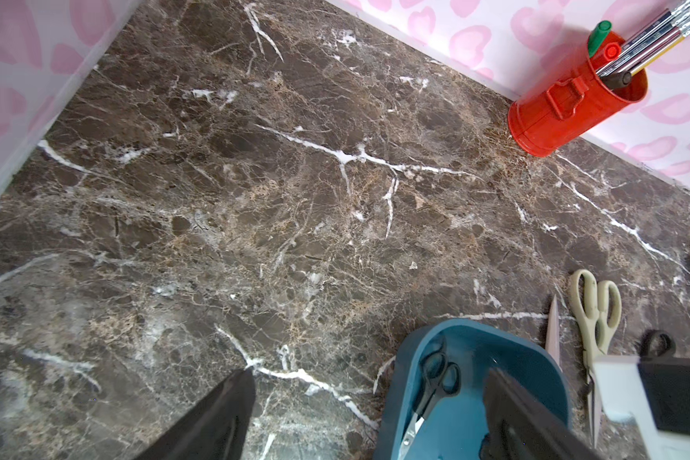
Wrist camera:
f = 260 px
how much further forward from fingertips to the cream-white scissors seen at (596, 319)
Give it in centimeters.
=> The fingertips would draw level with the cream-white scissors seen at (596, 319) after a forward move of 19.6 cm.
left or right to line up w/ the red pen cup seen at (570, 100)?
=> Relative to the end effector, the red pen cup seen at (570, 100) falls on the right.
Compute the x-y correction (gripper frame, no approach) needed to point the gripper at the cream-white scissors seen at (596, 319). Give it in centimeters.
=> The alignment correction needed for the cream-white scissors seen at (596, 319) in the gripper's own frame is 29.8 cm right and 15.8 cm down.
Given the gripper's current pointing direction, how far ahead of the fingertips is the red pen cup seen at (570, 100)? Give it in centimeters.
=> For the fingertips to be even with the red pen cup seen at (570, 100), the arm must advance 28.0 cm.
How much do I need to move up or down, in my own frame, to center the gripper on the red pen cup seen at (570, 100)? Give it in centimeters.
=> Measured in the wrist cam image, the red pen cup seen at (570, 100)'s vertical distance from the end effector's aim line is 8.0 cm up.
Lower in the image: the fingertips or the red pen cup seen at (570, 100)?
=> The fingertips are lower in the image.
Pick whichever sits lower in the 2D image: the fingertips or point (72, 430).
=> Point (72, 430) is lower in the 2D image.
